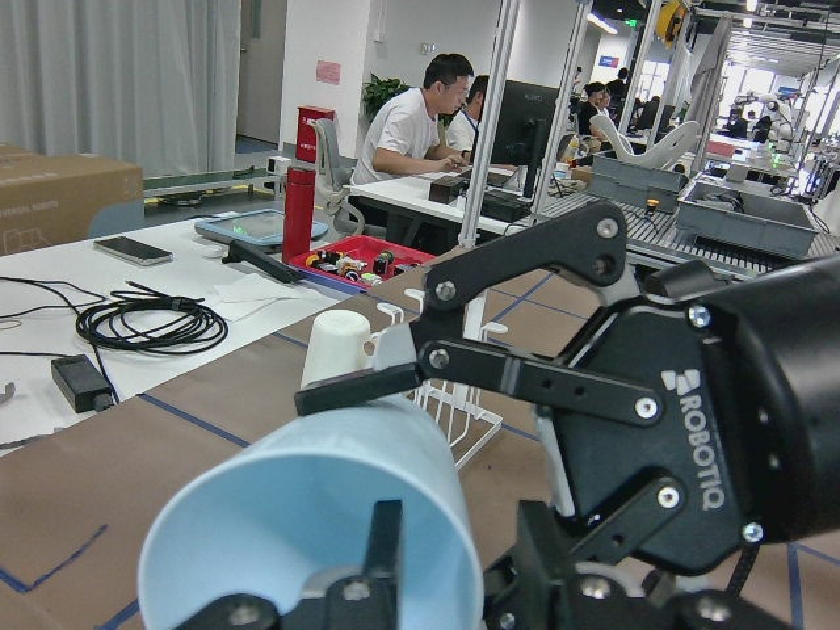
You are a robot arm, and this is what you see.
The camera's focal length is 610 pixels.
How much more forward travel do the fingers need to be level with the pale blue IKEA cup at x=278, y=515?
0.036 m
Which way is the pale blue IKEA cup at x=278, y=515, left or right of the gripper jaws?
Left
